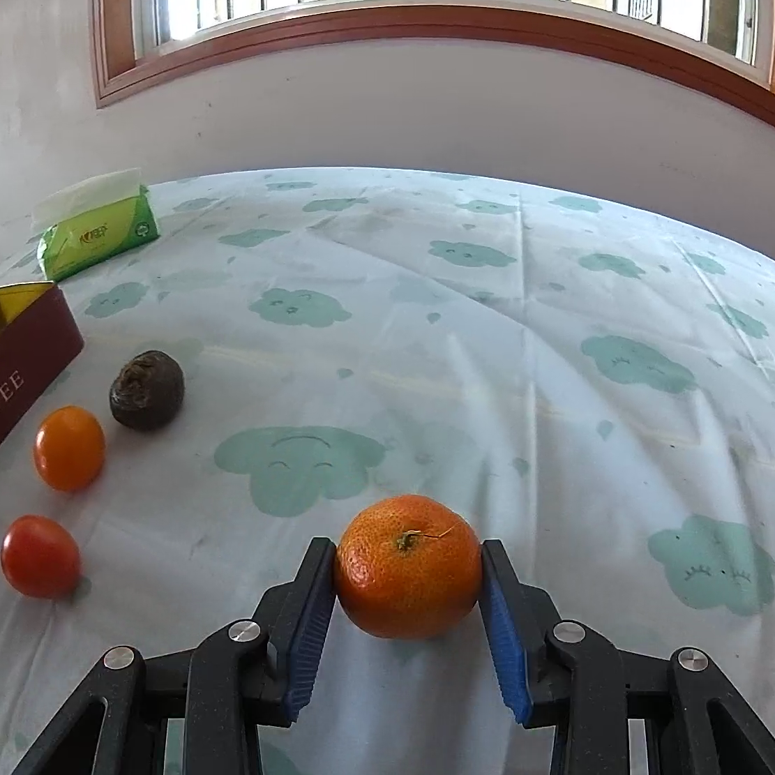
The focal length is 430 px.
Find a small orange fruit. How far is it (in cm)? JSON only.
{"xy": [408, 559], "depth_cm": 9.9}
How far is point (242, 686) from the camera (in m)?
0.07
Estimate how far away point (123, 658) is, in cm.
6.4
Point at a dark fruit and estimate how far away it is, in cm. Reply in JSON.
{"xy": [148, 389], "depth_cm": 16.8}
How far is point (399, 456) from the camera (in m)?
0.17
